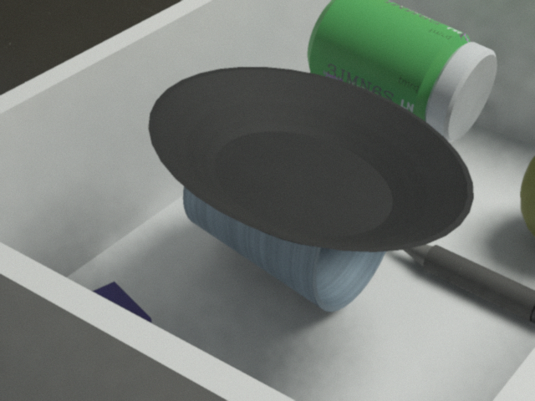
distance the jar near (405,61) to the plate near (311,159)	98 mm
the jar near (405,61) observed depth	574 mm
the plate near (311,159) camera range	514 mm
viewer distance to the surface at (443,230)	453 mm
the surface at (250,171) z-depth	492 mm
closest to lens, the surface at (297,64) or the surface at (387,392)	the surface at (387,392)
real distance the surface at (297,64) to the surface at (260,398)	389 mm
